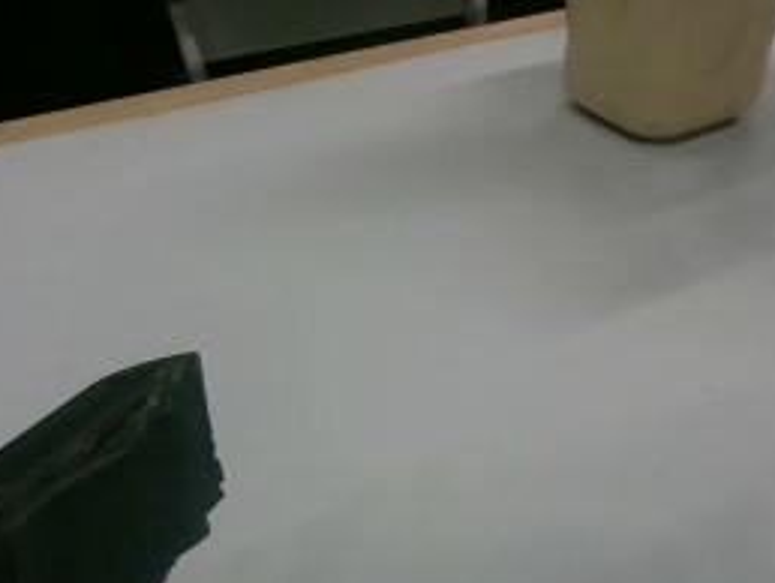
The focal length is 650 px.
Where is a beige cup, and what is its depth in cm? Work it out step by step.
Position in the image: (665, 52)
Endpoints: (566, 67), (764, 67)
Size in pixels = 764 − 566 = 198 px
Actual size ≈ 9.6 cm
Distance = focal length × actual size / size in pixels = 650 × 9.6 / 198 = 31.5 cm
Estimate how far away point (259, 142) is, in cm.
33.4
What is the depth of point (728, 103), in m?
0.319
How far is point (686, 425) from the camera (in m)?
0.188
